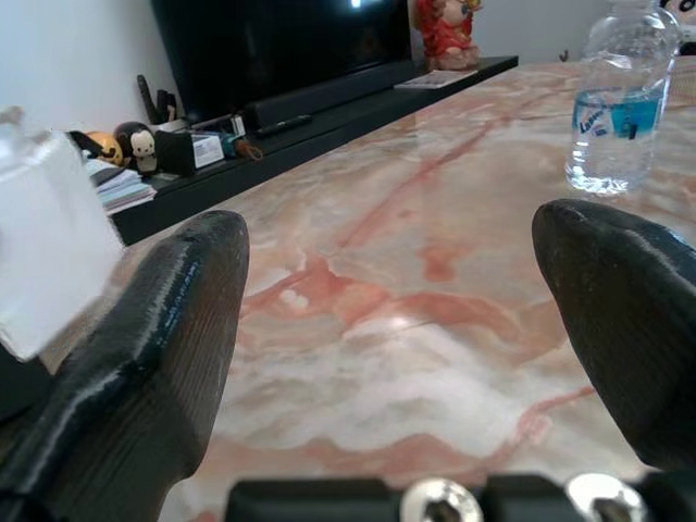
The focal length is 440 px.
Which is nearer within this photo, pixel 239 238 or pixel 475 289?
pixel 239 238

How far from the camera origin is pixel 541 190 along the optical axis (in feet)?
1.065

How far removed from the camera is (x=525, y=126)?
18.16 inches

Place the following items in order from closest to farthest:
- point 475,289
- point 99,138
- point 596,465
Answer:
point 596,465
point 475,289
point 99,138

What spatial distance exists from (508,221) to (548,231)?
8.36 inches

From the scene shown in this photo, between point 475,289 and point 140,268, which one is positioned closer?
point 140,268

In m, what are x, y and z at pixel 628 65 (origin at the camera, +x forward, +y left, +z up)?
(0.265, -0.170, 0.112)

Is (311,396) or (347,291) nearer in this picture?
(311,396)

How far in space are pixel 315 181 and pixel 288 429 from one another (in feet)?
0.928

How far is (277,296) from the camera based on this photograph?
26.2 centimetres

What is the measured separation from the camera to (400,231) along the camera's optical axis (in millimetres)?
307

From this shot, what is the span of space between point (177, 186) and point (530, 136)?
0.767 m

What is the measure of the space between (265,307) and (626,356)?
206 millimetres

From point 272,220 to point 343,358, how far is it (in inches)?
7.11

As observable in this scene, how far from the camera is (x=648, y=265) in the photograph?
65 mm

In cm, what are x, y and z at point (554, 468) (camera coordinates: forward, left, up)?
(14.7, -7.0, -7.3)

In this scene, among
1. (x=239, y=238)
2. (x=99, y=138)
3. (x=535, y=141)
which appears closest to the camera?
(x=239, y=238)

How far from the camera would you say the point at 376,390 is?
7.39 inches

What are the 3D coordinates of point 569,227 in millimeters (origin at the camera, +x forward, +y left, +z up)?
(85, -43, 5)

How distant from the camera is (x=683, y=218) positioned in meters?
0.264

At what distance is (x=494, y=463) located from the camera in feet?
0.499

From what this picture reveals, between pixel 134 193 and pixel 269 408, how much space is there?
2.706 feet

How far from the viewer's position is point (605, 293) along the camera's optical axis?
0.244 feet
